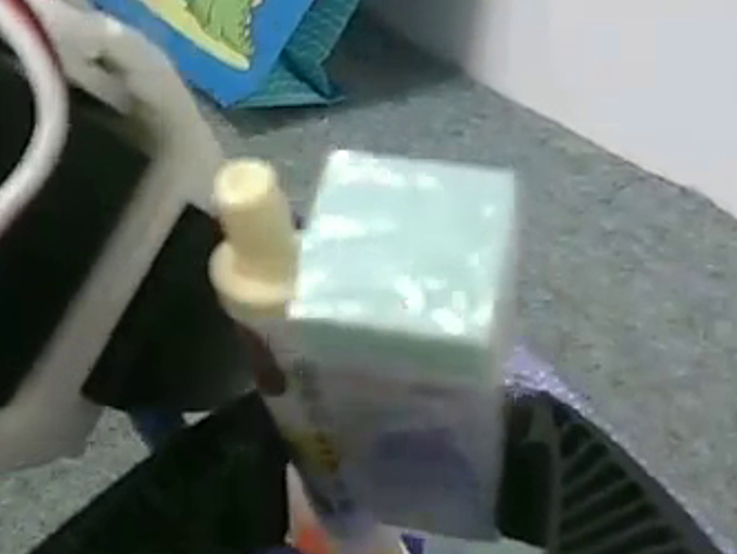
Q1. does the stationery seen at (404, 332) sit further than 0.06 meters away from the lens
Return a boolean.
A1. true

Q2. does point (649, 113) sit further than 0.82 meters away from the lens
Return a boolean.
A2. false

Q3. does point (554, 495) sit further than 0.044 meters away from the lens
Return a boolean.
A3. true

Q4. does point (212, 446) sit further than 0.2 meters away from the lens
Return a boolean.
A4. false

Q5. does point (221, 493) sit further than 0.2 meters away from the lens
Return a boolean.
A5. false

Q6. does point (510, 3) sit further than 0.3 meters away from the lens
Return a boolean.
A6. true

